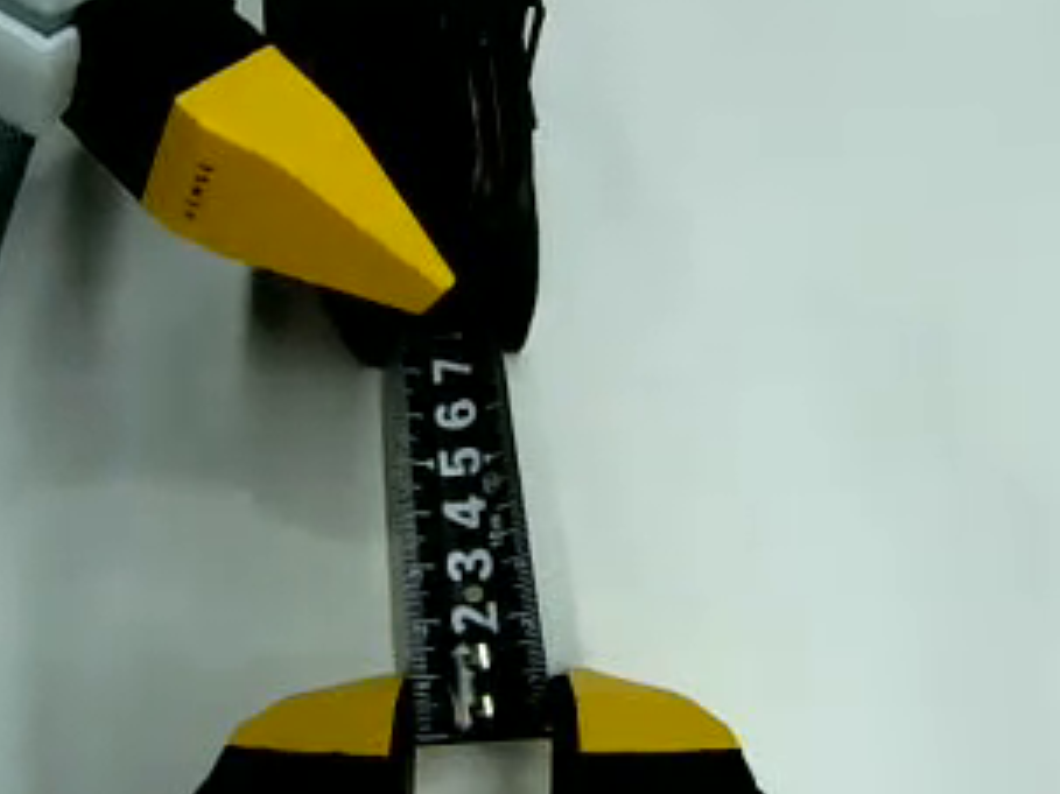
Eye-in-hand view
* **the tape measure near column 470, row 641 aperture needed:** 2 cm.
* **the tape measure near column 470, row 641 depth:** 11 cm.
